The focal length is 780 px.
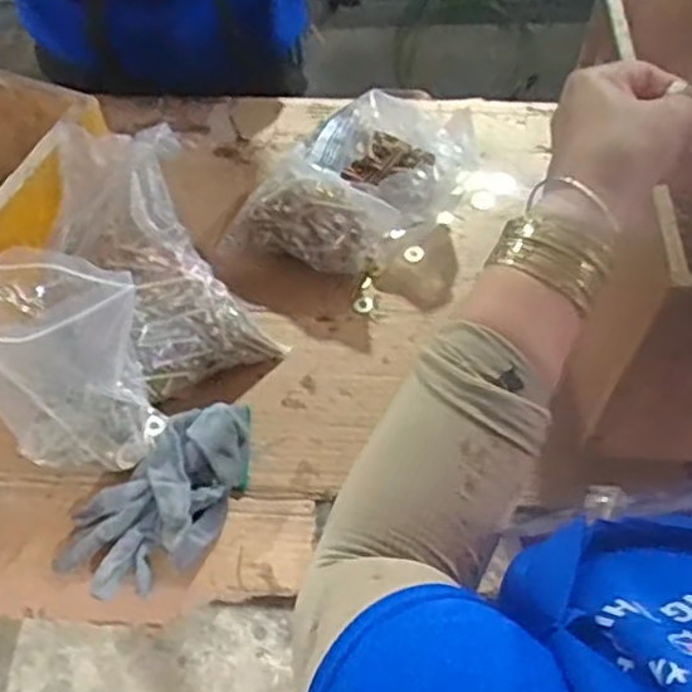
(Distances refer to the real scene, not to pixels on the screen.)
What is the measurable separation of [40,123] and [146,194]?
0.388 feet

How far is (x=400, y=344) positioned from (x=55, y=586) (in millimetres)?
367

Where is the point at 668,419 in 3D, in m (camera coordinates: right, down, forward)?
(0.262, 0.060, 0.639)

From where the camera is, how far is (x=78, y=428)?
0.62m

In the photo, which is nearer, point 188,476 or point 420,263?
point 188,476

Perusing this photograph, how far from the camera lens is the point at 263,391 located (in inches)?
28.44

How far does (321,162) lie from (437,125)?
15.0cm

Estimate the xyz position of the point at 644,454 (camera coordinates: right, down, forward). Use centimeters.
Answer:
(26.2, 9.5, 68.9)

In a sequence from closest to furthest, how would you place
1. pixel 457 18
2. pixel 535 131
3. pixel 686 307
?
pixel 686 307, pixel 535 131, pixel 457 18

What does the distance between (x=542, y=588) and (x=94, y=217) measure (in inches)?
20.89

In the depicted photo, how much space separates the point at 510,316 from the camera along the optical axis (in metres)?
0.36

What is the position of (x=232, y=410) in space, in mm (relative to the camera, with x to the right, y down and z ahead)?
(-97, 55, 665)

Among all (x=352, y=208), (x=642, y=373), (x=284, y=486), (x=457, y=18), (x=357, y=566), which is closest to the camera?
(x=357, y=566)

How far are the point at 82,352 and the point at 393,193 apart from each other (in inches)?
15.42

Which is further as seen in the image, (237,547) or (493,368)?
(237,547)

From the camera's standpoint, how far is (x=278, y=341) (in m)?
0.74

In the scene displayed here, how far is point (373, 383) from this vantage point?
726 mm

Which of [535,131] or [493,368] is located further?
[535,131]

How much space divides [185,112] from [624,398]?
61.2cm

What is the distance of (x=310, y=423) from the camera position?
0.70 meters

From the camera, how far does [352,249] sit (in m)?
0.76

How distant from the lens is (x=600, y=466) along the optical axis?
0.70 meters

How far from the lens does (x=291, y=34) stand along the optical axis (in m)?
0.97
